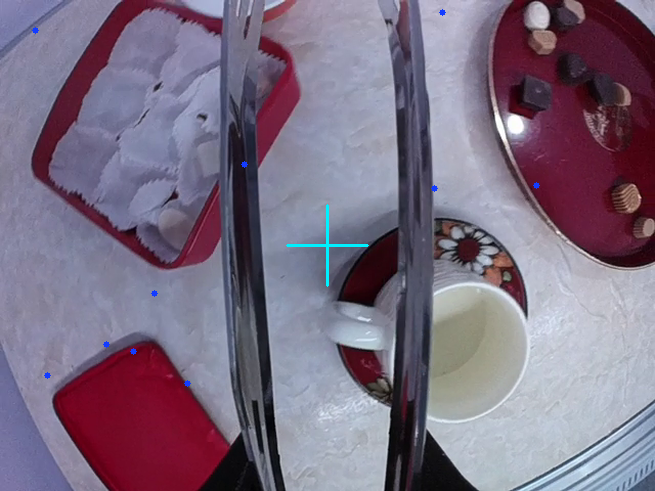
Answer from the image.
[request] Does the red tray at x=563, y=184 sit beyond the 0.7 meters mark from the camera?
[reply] No
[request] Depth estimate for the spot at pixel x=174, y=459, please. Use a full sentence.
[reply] The camera is separated from the spot at pixel x=174, y=459 by 0.30 meters.
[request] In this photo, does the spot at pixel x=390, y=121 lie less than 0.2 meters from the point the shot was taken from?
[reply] No
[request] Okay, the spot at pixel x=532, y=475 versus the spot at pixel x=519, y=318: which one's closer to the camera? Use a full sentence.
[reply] In the comparison between the spot at pixel x=532, y=475 and the spot at pixel x=519, y=318, the closer to the camera is the spot at pixel x=519, y=318.
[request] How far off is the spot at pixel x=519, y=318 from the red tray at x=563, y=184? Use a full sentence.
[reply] In the real scene, the red tray at x=563, y=184 and the spot at pixel x=519, y=318 are separated by 0.16 meters, point to point.
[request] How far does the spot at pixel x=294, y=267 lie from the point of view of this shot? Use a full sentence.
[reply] The spot at pixel x=294, y=267 is at a depth of 0.29 meters.
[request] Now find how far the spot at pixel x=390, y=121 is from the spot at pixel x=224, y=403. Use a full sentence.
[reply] The distance of the spot at pixel x=224, y=403 from the spot at pixel x=390, y=121 is about 0.28 meters.
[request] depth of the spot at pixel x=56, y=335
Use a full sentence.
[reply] In camera coordinates, the spot at pixel x=56, y=335 has a depth of 0.30 meters.
